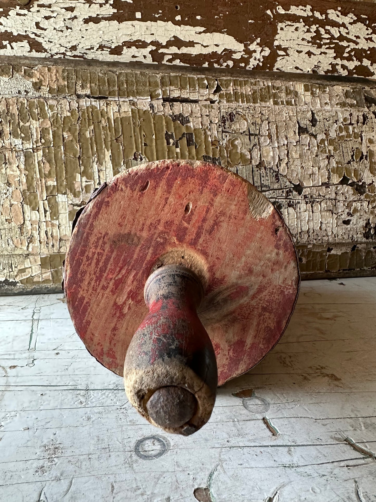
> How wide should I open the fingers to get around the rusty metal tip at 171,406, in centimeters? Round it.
approximately 2 cm
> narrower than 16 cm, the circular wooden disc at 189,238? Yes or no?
yes
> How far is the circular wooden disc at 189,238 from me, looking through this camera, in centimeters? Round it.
approximately 25 cm
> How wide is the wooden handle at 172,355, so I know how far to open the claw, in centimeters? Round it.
approximately 3 cm
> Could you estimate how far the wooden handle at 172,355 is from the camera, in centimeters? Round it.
approximately 19 cm
